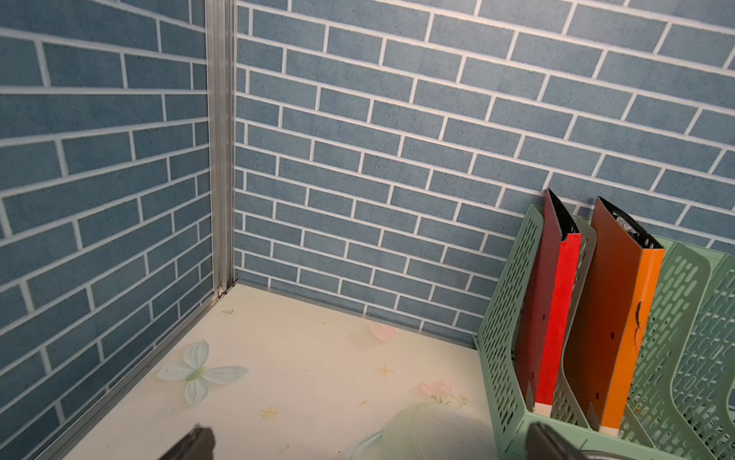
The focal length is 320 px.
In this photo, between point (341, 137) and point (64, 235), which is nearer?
point (64, 235)

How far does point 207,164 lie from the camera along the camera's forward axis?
0.588m

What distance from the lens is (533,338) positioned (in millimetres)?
430

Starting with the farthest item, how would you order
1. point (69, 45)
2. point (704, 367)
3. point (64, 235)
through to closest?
1. point (704, 367)
2. point (64, 235)
3. point (69, 45)

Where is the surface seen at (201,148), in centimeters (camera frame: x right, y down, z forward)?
(-28.3, -12.8, 56.1)

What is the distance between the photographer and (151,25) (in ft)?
1.392

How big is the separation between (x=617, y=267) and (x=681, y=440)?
270 millimetres

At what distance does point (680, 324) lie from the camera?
1.576 ft

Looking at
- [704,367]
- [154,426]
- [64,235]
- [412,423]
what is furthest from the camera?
[704,367]

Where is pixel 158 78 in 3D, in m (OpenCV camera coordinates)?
(-0.281, -0.190, 0.449)

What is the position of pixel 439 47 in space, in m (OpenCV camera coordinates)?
(0.108, -0.254, 0.499)

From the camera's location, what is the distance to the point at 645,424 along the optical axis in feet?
1.594

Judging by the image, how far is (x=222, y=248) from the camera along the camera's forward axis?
661 millimetres

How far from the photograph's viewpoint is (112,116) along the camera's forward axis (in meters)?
0.395

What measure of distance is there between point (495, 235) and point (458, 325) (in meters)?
0.196

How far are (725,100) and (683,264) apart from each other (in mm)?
226

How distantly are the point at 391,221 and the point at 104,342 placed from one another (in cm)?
47.0

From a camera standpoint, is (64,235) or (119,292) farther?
(119,292)

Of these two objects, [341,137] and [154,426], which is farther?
[341,137]

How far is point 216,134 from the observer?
0.577 m

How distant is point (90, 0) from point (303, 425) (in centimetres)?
51.2

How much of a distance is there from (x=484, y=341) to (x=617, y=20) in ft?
1.639

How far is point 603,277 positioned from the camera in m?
0.424
